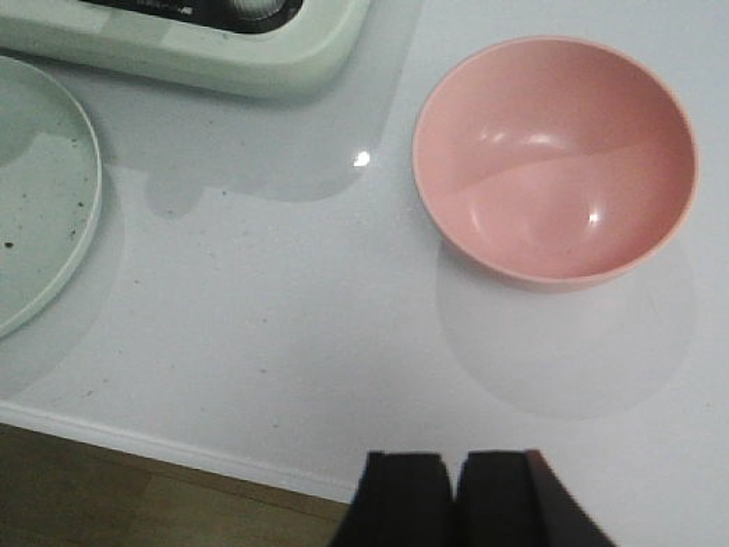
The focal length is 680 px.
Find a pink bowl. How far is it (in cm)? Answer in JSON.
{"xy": [555, 159], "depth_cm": 37.4}
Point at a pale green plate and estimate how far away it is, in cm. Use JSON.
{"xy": [50, 163], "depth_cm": 38.4}
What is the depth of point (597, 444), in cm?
33.9
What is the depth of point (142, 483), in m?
1.132
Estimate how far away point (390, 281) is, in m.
0.368
